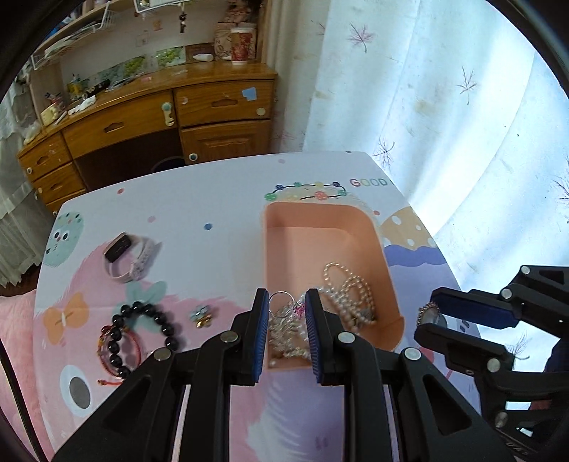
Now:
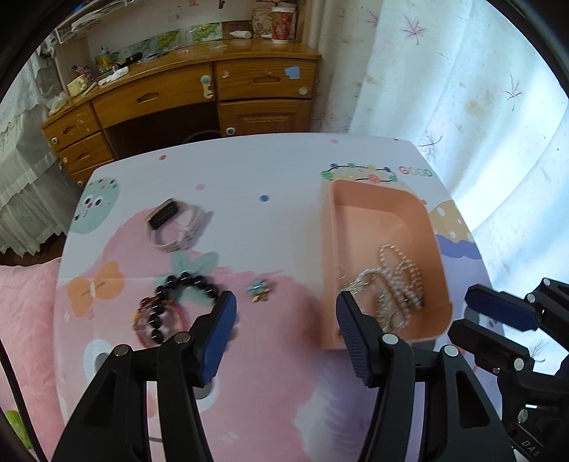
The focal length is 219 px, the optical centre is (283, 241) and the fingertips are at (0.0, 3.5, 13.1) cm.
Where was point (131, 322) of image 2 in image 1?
[95, 348]
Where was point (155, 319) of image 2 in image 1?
[113, 345]
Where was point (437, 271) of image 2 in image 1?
[386, 284]
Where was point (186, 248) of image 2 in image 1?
[138, 279]
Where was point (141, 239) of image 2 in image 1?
[101, 272]
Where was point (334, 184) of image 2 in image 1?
[269, 207]
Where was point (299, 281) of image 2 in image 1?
[241, 305]
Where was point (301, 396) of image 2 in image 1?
[251, 416]
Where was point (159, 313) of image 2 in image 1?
[117, 340]
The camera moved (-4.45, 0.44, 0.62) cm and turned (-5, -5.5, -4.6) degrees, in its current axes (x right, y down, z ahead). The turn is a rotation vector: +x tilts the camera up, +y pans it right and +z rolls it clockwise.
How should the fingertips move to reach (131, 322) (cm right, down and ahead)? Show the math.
Same point in image 1: (95, 348)
Lens distortion: too large to triangulate
Depth by eye ≈ 18.3 cm
Right of the camera ≈ -16.4 cm
Down from the camera ≈ 8.8 cm
From the fingertips = (right, down, depth) − fingertips = (-16.4, 8.8, 18.3) − (0.0, 3.5, 13.1) = (-16.4, 5.3, 5.2) cm
Between the fingers? no
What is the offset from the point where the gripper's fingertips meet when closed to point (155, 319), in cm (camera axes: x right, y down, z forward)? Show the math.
Same point in image 1: (113, 345)
Lens distortion: too large to triangulate
Depth by eye ≈ 17.3 cm
Right of the camera ≈ -12.1 cm
Down from the camera ≈ 7.5 cm
From the fingertips = (right, down, depth) − fingertips = (-12.1, 7.5, 17.3) − (0.0, 3.5, 13.1) = (-12.1, 4.0, 4.2) cm
Between the fingers? no
